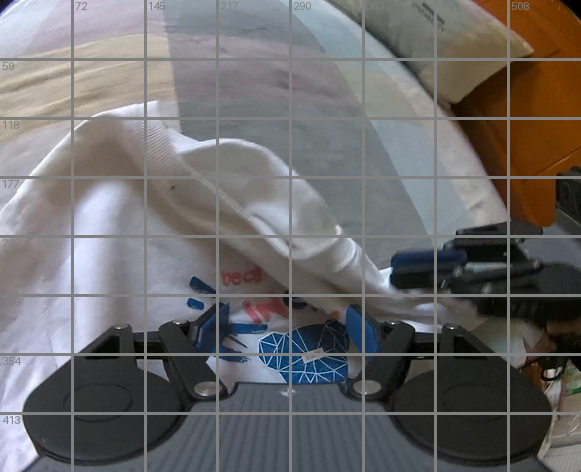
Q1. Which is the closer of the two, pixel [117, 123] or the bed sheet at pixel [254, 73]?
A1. pixel [117, 123]

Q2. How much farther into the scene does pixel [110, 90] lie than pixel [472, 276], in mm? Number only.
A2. 30

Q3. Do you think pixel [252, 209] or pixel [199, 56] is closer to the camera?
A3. pixel [252, 209]

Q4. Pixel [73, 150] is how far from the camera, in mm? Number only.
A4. 127

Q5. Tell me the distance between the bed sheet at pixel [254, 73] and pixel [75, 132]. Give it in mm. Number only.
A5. 198

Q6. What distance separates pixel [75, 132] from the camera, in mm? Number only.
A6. 125

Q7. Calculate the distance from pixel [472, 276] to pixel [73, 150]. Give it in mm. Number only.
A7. 264

